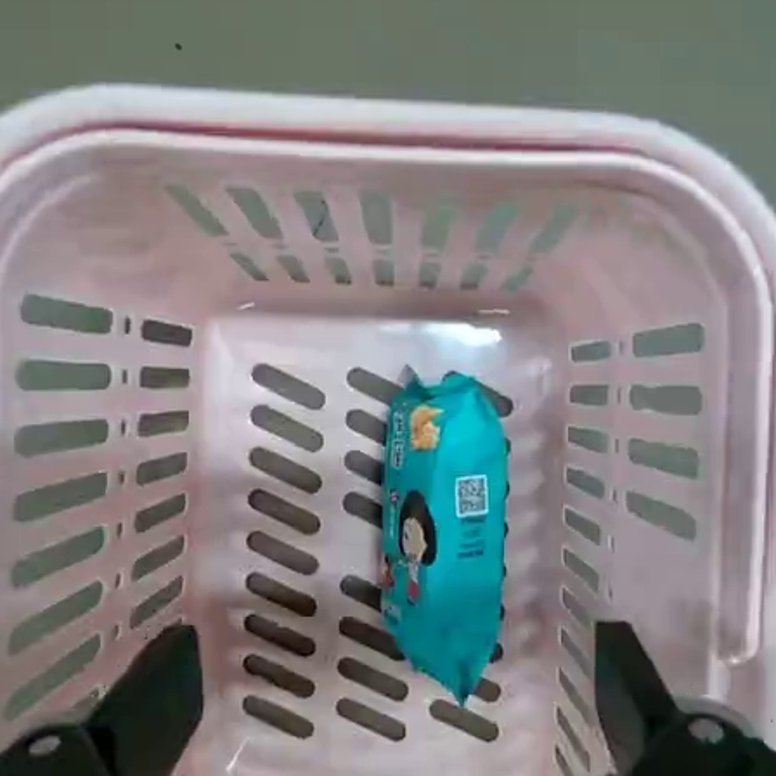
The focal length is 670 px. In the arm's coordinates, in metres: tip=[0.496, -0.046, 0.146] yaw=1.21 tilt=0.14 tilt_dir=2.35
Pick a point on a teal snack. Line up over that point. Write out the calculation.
Teal snack: at (442, 529)
Where the gripper would land: (404, 536)
Offset right in the image: about 0.014 m
Offset up in the image: about 0.005 m
Image right, in the arm's axes = (cos(yaw), sin(yaw)) = (cos(1.21), sin(1.21)) = (0.353, 0.936)
Image up, in the arm's axes = (-sin(yaw), cos(yaw)) = (-0.936, 0.353)
Move = offset right * image right + offset up * image up = 0.014 * (0.353, 0.936) + 0.005 * (-0.936, 0.353) = (0.000, 0.015) m
Goal = tip + move = (0.496, -0.046) + (0.000, 0.015) = (0.496, -0.031) m
Distance to move = sqrt(0.000^2 + 0.015^2) = 0.015 m
Lined up before moving (within 0.02 m)? 0.015 < 0.02, so yes
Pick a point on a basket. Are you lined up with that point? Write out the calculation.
Basket: at (354, 120)
Where the gripper would land: (404, 536)
Offset right in the image: about -0.009 m
Offset up in the image: about 0.112 m
Image right, in the arm's axes = (cos(yaw), sin(yaw)) = (cos(1.21), sin(1.21)) = (0.353, 0.936)
Image up, in the arm's axes = (-sin(yaw), cos(yaw)) = (-0.936, 0.353)
Move = offset right * image right + offset up * image up = -0.009 * (0.353, 0.936) + 0.112 * (-0.936, 0.353) = (-0.108, 0.031) m
Goal = tip + move = (0.496, -0.046) + (-0.108, 0.031) = (0.388, -0.015) m
Distance to move = sqrt((-0.108)^2 + 0.031^2) = 0.112 m
Lined up (within 0.02 m)? 0.112 >= 0.02, so no
